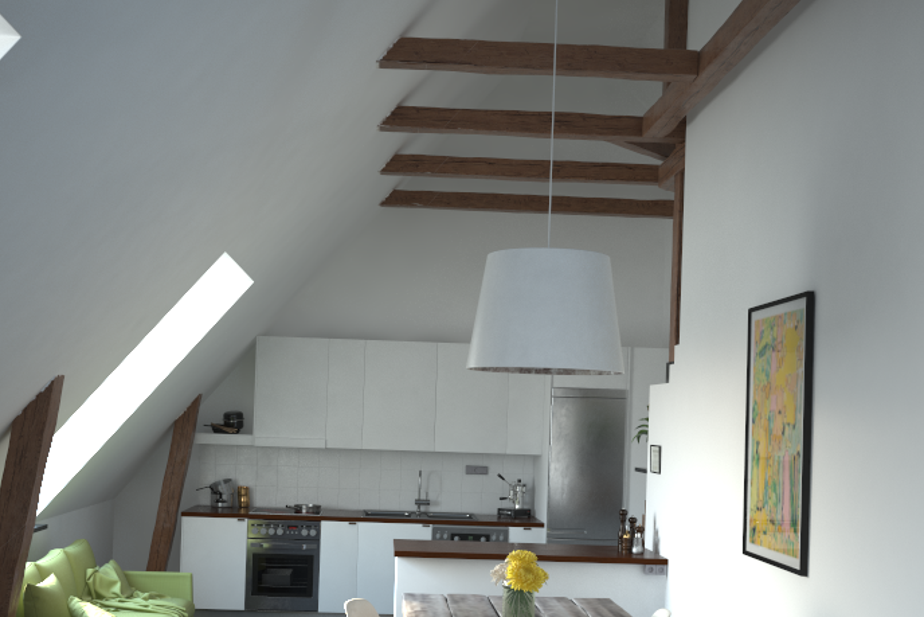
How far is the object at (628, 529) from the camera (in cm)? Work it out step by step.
Opposite edges: (626, 509), (623, 555)
Actual size: about 29.7 cm
Size in pixels = sqrt((626 - 623)^2 + (555 - 509)^2) = 46 px
Focal length: about 1190 px
Distance from the camera = focal length * actual size / size in pixels = 1190 * 29.7 / 46 = 768.3 cm
